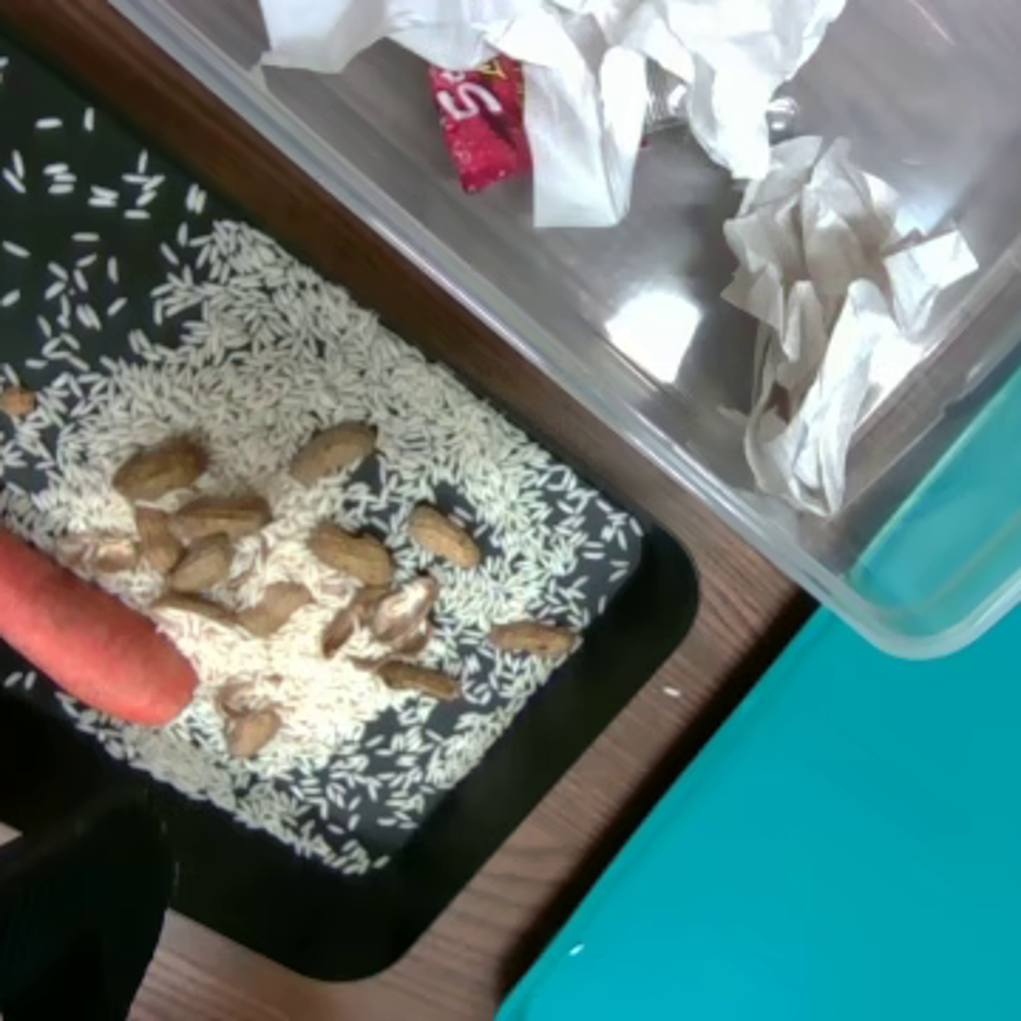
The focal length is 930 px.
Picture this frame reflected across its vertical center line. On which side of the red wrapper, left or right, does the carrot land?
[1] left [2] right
[2]
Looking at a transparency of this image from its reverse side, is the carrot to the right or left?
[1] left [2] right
[2]
